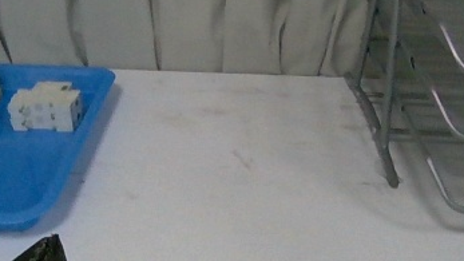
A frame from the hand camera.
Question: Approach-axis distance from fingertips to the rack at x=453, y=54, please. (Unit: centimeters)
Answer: 33.1 centimeters more.

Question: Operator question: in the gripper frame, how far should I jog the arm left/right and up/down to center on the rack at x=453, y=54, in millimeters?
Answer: Go 179 millimeters to the right and 95 millimeters down.

